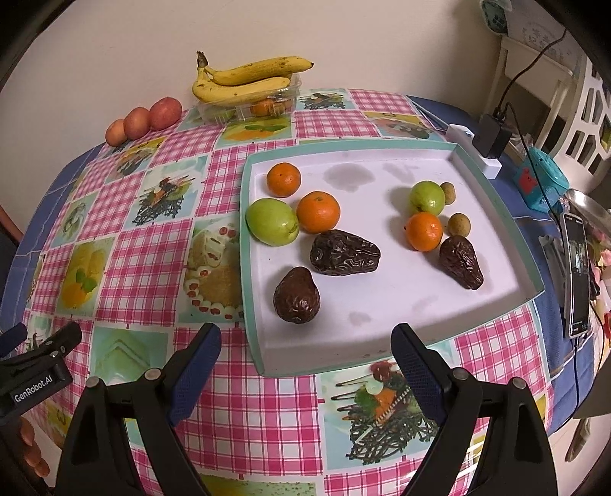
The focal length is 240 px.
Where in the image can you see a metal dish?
[588,206]

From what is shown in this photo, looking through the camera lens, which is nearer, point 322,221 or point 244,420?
point 244,420

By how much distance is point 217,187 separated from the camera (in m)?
0.271

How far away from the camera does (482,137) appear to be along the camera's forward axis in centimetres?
24.5

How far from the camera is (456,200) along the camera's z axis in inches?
9.45

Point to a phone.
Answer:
[576, 278]

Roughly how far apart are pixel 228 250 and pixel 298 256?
2.77 inches

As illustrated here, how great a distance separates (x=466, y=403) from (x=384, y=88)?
1.975 feet

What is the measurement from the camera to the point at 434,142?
256 mm

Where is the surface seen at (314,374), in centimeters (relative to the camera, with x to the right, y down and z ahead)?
(0.7, 7.9, 15.1)

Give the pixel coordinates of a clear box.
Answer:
(248, 107)

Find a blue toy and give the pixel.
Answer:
[542,183]

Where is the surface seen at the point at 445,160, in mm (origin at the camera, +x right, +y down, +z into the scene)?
(210, -151, 279)

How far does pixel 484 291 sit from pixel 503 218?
0.344 ft

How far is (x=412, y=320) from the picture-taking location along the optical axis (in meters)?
0.178

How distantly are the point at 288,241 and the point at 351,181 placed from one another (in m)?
0.116

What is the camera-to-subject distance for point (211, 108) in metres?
0.319

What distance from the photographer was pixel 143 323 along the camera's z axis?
0.611ft

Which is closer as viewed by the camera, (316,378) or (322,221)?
(316,378)

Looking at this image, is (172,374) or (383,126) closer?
(172,374)

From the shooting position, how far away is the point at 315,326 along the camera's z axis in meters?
0.181
